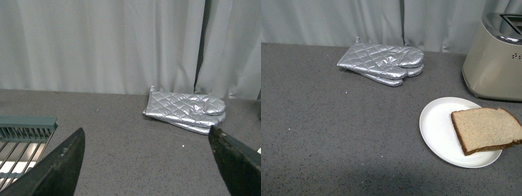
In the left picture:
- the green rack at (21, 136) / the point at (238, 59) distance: 760 millimetres
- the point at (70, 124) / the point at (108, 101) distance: 164 millimetres
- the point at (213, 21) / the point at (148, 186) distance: 495 millimetres
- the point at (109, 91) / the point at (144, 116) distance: 198 millimetres
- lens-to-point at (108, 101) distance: 617 millimetres
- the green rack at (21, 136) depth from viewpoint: 480 millimetres
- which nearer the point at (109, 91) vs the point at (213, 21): the point at (213, 21)
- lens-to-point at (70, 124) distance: 507 millimetres
